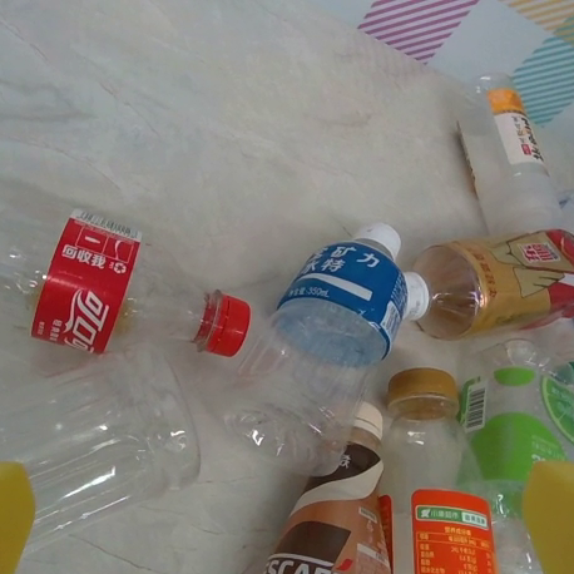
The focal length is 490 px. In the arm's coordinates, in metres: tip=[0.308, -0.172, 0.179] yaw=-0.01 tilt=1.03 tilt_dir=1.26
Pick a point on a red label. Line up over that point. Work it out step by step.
Red label: at (95, 256)
Where the gripper would land: (114, 538)
Offset right in the picture ≈ -0.034 m
Offset up in the picture ≈ 0.101 m
Picture right, in the arm's axes = (cos(yaw), sin(yaw)) = (cos(-0.01), sin(-0.01)) = (1.000, -0.010)
Picture up, in the arm's axes = (-sin(yaw), cos(yaw)) = (0.010, 1.000)
Move = offset right × picture right + offset up × picture up = -0.034 × (1.000, -0.010) + 0.101 × (0.010, 1.000) = (-0.033, 0.101) m
Goal = tip + move = (0.308, -0.172) + (-0.033, 0.101) = (0.275, -0.071) m
Distance to move = √((-0.033)² + 0.101²) = 0.106 m
Lined up to begin with (within 0.02 m)? 0.106 ≥ 0.02, so no
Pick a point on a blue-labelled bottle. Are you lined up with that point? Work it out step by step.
Blue-labelled bottle: at (307, 364)
Where the gripper would land: (114, 538)
Offset right in the picture ≈ 0.071 m
Offset up in the picture ≈ 0.076 m
Picture right, in the arm's axes = (cos(yaw), sin(yaw)) = (cos(-0.01), sin(-0.01)) = (1.000, -0.010)
Picture up, in the arm's axes = (-sin(yaw), cos(yaw)) = (0.010, 1.000)
Move = offset right × picture right + offset up × picture up = 0.071 × (1.000, -0.010) + 0.076 × (0.010, 1.000) = (0.072, 0.075) m
Goal = tip + move = (0.308, -0.172) + (0.072, 0.075) = (0.380, -0.097) m
Distance to move = √(0.072² + 0.075²) = 0.104 m
Lined up (within 0.02 m)? 0.104 ≥ 0.02, so no
